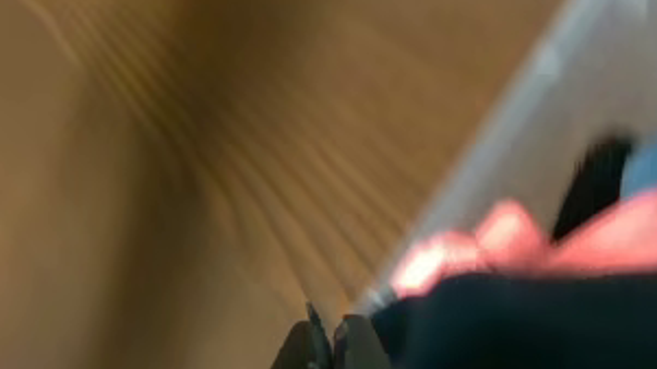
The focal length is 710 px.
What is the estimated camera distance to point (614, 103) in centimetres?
21.9

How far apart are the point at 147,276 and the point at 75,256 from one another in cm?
6.0

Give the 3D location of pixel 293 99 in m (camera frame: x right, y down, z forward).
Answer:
(-0.020, -0.050, 0.413)

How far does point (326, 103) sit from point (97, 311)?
17.3 cm

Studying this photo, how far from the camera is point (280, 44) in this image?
1.436 ft

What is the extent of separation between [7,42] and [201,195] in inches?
11.10

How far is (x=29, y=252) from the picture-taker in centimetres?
45.0

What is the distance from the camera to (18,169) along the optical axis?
49.3cm

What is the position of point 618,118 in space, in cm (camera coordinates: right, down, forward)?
(9.2, -2.1, 22.3)

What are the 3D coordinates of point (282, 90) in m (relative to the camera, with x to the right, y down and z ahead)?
(-0.027, -0.056, 0.420)

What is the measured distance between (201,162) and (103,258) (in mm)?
80

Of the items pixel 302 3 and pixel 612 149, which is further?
pixel 302 3

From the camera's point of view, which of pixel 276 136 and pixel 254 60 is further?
pixel 254 60

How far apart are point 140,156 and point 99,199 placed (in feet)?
0.12

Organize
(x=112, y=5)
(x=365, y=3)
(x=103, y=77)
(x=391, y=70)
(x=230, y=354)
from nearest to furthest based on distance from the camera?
(x=230, y=354) → (x=391, y=70) → (x=365, y=3) → (x=103, y=77) → (x=112, y=5)

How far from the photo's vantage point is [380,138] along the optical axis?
374 millimetres

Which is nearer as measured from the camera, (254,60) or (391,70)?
(391,70)

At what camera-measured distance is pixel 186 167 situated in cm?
42.5

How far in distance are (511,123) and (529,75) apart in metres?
0.02

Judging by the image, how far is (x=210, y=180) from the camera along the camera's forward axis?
1.352ft

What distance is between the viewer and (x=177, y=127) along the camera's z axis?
443 millimetres

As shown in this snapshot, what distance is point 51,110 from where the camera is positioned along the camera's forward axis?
1.666 feet

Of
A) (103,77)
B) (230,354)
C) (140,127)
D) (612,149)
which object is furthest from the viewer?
(103,77)
